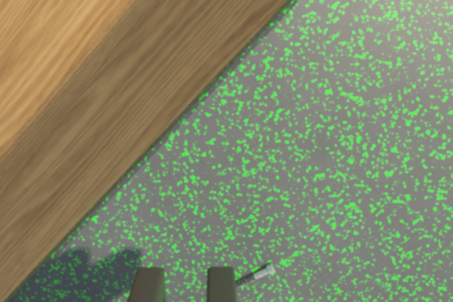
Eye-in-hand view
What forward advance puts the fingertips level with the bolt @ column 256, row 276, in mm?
54 mm

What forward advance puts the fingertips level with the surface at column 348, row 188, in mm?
55 mm

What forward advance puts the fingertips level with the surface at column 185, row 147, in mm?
57 mm

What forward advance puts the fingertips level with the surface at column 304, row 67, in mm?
54 mm

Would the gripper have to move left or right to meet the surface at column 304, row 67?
right

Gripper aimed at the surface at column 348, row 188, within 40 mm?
no

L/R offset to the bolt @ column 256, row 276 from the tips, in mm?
30 mm right

